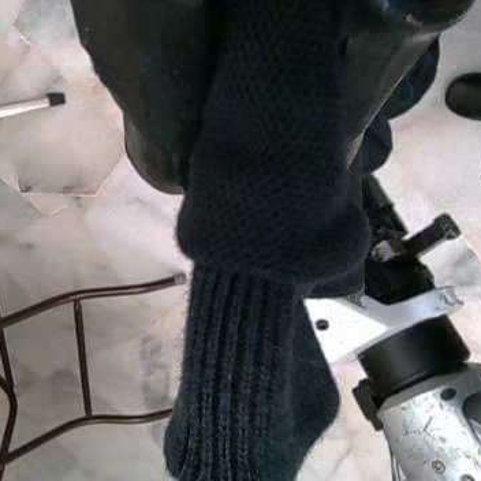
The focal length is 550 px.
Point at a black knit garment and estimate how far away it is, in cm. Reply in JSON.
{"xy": [271, 217], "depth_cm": 6.1}
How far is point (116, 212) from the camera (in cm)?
112.3
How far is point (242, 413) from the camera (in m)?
0.065
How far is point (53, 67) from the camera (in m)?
1.016
